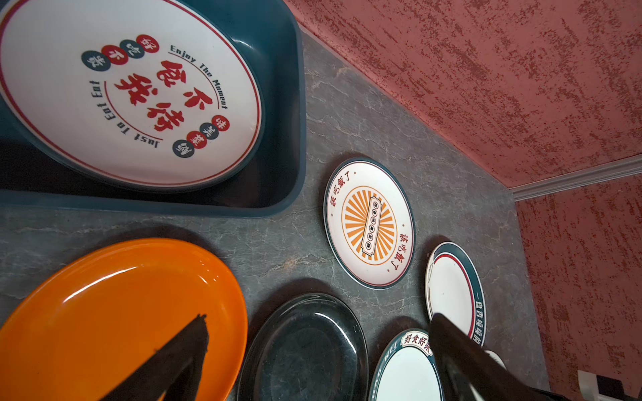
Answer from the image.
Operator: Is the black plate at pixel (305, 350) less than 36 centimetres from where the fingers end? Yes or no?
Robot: yes
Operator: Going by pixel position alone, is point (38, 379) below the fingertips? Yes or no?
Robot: yes
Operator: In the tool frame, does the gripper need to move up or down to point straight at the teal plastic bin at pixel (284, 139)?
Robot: up
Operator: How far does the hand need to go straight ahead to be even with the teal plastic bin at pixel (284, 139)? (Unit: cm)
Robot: 19.1
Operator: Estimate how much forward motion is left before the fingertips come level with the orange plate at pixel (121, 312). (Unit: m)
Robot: 0.056
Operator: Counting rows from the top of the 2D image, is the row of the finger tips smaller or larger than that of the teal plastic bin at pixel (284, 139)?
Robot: larger
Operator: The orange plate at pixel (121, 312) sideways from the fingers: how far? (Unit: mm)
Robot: left by 147
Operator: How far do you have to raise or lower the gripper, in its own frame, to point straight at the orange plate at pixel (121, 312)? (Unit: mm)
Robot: down by 60
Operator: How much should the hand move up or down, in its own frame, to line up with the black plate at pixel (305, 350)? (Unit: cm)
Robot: down by 15.6
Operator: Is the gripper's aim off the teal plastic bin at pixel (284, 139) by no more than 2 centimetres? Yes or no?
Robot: no
